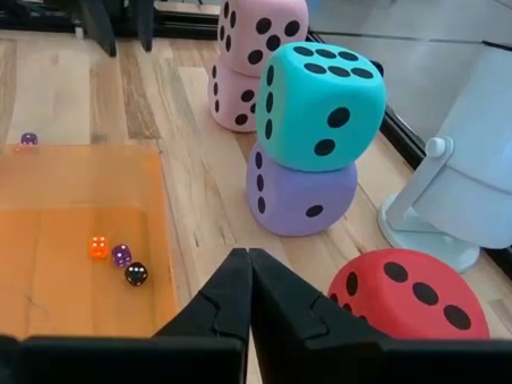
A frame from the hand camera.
> Image-space vertical direction needed to move the teal die @ (320, 91) onto the red die @ (412, 295): up or down?
1) up
2) down
2)
> If the goal is to move the gripper toward the teal die @ (320, 91), is the correct sideways direction left or right?
1) right
2) left
1)
> hey, is the gripper to the right of the red die @ (412, 295) right now?
1) No
2) Yes
1)
> gripper goes 0.05 metres forward, fingertips past the red die @ (412, 295)?
1) Yes
2) No
2)
